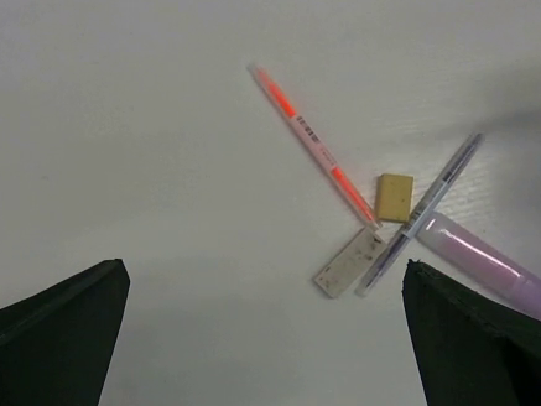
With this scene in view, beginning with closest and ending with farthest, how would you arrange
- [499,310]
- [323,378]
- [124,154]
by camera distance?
[499,310], [323,378], [124,154]

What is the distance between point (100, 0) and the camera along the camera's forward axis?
0.378 metres

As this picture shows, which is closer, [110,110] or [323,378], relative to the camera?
[323,378]

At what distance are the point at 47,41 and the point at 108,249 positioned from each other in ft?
0.552

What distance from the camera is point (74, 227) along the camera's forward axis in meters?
0.364

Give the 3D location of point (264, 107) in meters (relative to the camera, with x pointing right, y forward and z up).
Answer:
(-0.004, 0.363, 0.071)

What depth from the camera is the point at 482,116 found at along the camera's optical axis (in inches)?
13.86

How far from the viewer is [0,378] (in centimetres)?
8.5

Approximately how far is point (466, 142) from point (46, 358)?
322 mm

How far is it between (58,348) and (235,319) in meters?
0.250

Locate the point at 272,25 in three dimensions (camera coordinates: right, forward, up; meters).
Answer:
(0.002, 0.368, 0.134)

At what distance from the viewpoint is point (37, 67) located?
1.235 feet

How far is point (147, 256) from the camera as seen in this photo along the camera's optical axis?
358 millimetres

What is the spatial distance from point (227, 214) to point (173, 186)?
0.045 meters

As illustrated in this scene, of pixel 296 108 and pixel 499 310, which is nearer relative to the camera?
pixel 499 310

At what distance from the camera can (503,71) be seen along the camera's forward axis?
13.94 inches

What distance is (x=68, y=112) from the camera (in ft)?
1.220

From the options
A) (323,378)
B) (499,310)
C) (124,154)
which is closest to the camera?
(499,310)

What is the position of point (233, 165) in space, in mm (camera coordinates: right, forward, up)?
(-27, 360, 28)

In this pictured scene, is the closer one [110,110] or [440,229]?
[440,229]

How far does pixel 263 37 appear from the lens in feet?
1.206

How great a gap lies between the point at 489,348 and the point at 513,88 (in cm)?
32.0

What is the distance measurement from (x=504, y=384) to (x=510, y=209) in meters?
0.297
